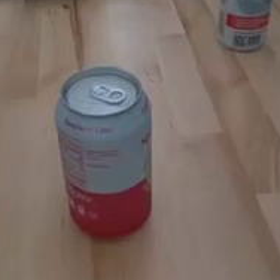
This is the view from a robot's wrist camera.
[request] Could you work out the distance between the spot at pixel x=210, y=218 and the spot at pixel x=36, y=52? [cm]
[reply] 31.6cm.
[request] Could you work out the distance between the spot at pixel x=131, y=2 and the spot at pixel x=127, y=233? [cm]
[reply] 40.9cm.
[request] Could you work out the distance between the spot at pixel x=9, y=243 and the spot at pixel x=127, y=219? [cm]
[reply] 9.6cm.
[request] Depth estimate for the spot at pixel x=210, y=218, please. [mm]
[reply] 396mm.
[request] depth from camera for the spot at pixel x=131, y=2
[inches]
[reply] 26.9in.
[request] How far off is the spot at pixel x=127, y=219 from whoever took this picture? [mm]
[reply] 365mm.
